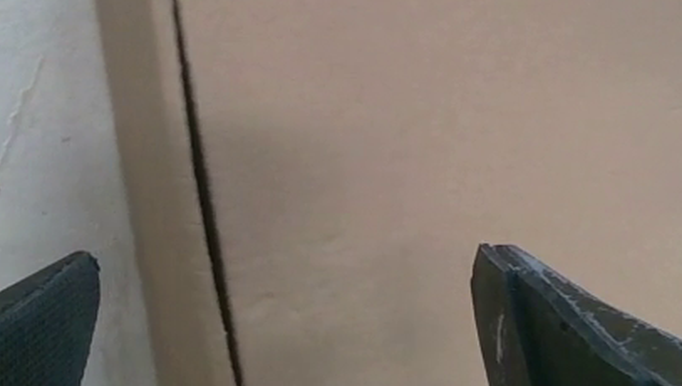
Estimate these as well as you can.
Prompt: How far apart, point to point, are the point at (5,56) and the point at (327,252), in m?
Response: 0.110 m

Prompt: Checking: how far is the point at (5,56) from my camera right now, in m?
Response: 0.205 m

Prompt: What's the camera's distance to the point at (428,207), in m?
Response: 0.202 m

Prompt: Depth reading at the point at (483,4), in m?
Response: 0.217 m

Prompt: So is the point at (366,81) further from the camera than 0.09 m, would you say?
Response: yes

Prompt: Give an estimate of the distance between the point at (346,262) and the point at (424,366). I need it in m.
Response: 0.037 m

Prompt: How far from the camera would you say the point at (424,366) is, in m?
Response: 0.200 m

Prompt: Give the depth of the point at (346,262) relative to the camera. I need it in m.
Response: 0.190 m

